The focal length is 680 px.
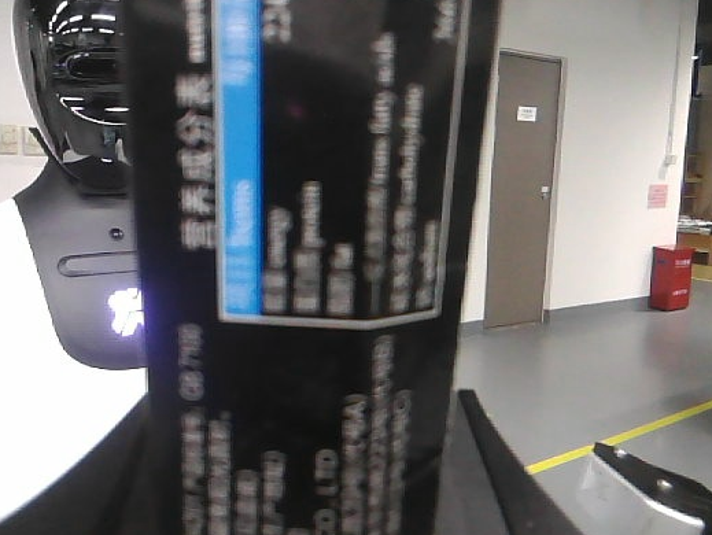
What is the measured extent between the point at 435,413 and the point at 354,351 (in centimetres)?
1.4

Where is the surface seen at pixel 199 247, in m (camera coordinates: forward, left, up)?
(0.062, 0.015, 0.002)

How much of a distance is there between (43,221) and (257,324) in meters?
0.70

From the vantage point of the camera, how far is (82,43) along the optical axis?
65.1cm

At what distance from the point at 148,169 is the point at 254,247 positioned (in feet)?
0.04

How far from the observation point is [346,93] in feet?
0.19

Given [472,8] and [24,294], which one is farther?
[24,294]

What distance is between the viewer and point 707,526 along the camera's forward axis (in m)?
0.29

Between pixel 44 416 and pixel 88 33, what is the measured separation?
37.6 cm

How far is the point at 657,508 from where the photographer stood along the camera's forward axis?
289mm

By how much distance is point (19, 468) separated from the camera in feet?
2.11

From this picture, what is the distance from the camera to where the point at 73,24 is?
0.65m

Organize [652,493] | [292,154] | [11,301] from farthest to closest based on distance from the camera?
1. [11,301]
2. [652,493]
3. [292,154]

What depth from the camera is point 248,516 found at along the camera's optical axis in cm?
7.0

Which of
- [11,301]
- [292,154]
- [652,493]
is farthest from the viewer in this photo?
[11,301]

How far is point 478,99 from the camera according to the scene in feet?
0.21

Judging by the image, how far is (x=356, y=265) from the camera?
64mm

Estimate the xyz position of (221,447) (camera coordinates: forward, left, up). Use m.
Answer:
(0.068, 0.014, -0.018)

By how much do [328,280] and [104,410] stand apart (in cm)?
65.5

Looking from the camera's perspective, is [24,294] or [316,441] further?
[24,294]

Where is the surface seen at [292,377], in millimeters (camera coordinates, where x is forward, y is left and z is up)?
(66, 6, -11)

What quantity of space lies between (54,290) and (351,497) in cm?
64.7

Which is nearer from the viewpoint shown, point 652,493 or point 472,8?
point 472,8
